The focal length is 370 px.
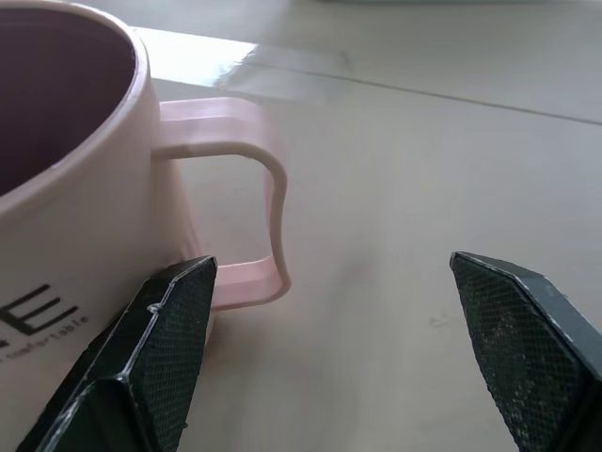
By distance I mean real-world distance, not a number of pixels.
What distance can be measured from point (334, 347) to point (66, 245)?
3.43 inches

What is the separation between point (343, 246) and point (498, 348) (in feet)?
0.25

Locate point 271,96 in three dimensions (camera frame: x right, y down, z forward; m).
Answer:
(-0.015, -0.077, 0.221)

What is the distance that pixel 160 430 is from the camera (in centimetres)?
6.4

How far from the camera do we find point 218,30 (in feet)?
0.90

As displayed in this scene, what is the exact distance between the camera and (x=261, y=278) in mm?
127

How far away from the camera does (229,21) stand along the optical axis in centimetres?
28.2

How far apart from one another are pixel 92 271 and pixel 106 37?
0.05 metres

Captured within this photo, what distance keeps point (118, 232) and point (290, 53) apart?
21.7 centimetres

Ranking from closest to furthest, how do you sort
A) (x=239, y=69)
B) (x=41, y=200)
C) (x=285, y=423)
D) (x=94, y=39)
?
(x=41, y=200) < (x=94, y=39) < (x=285, y=423) < (x=239, y=69)

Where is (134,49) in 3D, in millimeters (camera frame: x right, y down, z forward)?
(-35, -38, 79)

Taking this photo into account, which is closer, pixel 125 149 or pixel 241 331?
pixel 125 149

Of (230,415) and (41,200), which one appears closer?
(41,200)

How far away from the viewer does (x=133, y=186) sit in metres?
0.07

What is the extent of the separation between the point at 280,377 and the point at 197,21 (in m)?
0.27

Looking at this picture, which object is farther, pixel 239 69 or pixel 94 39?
pixel 239 69

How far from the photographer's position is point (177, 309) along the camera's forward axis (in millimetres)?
74

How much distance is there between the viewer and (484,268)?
0.08 m

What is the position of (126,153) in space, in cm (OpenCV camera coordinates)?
(-3.2, -1.3, 6.9)

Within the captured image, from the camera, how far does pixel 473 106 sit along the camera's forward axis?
208mm

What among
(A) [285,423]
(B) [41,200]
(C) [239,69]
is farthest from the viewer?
(C) [239,69]

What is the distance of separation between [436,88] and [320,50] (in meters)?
0.08

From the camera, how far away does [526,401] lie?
6.8cm
